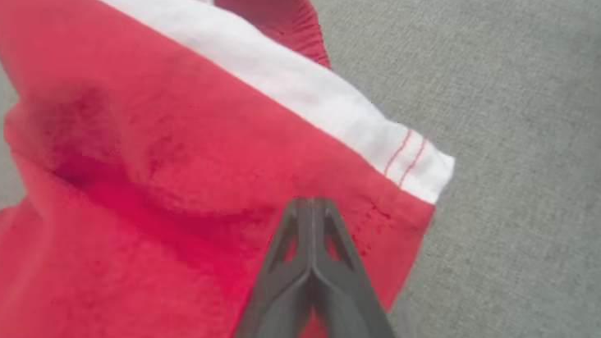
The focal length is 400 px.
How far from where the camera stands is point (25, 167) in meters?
0.126

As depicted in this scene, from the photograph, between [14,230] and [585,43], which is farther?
[585,43]

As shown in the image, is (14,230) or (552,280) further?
(552,280)

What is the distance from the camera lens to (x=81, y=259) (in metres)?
0.109

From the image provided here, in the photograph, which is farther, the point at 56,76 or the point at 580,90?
the point at 580,90

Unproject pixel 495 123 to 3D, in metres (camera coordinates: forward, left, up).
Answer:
(0.186, -0.092, 0.022)

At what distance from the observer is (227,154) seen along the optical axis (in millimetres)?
109

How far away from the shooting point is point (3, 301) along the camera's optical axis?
4.23 inches

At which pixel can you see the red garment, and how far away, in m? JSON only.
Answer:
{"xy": [121, 211], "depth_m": 0.116}

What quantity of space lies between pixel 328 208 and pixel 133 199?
0.060 metres

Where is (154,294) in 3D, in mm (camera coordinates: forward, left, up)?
(105, 38, -33)

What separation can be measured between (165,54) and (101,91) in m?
0.021

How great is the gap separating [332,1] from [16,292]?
0.724 feet

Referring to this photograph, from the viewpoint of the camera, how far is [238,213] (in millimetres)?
108

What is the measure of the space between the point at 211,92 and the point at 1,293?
3.10 inches

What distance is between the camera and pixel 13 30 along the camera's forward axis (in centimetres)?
12.4

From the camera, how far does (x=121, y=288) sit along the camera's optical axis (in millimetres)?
106

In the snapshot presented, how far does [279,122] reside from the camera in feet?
0.355
